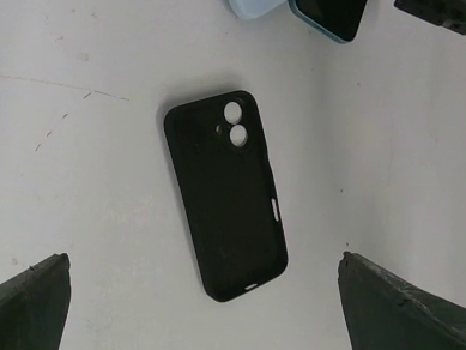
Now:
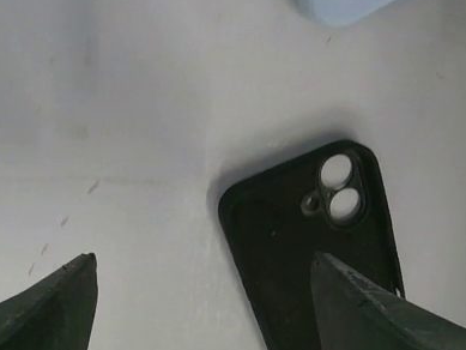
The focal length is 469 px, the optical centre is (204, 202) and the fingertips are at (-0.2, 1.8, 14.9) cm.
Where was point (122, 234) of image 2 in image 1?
[102, 132]
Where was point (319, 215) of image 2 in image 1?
[224, 139]
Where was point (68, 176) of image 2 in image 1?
[72, 85]
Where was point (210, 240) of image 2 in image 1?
[157, 146]
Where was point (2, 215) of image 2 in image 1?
[25, 103]
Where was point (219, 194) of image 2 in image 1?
[164, 114]
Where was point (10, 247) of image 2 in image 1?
[26, 128]
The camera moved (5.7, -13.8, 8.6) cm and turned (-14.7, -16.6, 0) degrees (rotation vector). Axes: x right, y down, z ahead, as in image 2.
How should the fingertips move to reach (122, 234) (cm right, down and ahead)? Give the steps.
Match in image 1: (102, 132)
Lens distortion: small
Without the rotation = (102, 132) rotated by (14.7, 16.6, 0) degrees = (238, 3)
Parallax in y = 3 - 234 = -231 px
Pixels from centre = 3 - 202 = -199 px
Depth = (focal length × move down - pixels from centre × move ahead) / parallax = (469 × (-13.8) - (-199) × 8.6) / (-231) = (-6472.2 - (-1711.4)) / (-231) = -4760.8 / (-231) = 20.6 cm
Right of the camera = (x - centre x) × depth / focal length = (122 - 204) × 20.6 / 469 = -3.6 cm
Down from the camera = (y - centre y) × depth / focal length = (234 - 202) × 20.6 / 469 = 1.4 cm
Offset = (right, down, depth) - fingertips = (-3.6, 1.4, 20.6) - (-0.2, 1.8, 14.9) = (-3.4, -0.4, 5.7) cm
Is that point where the fingertips would close? no
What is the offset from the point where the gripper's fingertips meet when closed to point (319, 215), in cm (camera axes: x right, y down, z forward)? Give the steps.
Match in image 1: (224, 139)
Lens distortion: small
Without the rotation = (224, 139) rotated by (14.7, 16.6, 0) degrees = (374, 0)
Parallax in y = 0 - 215 = -215 px
Pixels from centre = 0 - 202 = -202 px
Depth = (focal length × move down - pixels from centre × move ahead) / parallax = (469 × (-13.8) - (-202) × 8.6) / (-215) = (-6472.2 - (-1737.2)) / (-215) = -4735 / (-215) = 22.0 cm
Right of the camera = (x - centre x) × depth / focal length = (319 - 204) × 22.0 / 469 = 5.4 cm
Down from the camera = (y - centre y) × depth / focal length = (215 - 202) × 22.0 / 469 = 0.6 cm
Offset = (right, down, depth) - fingertips = (5.4, 0.6, 22.0) - (-0.2, 1.8, 14.9) = (5.6, -1.2, 7.1) cm
Is that point where the fingertips would close? no
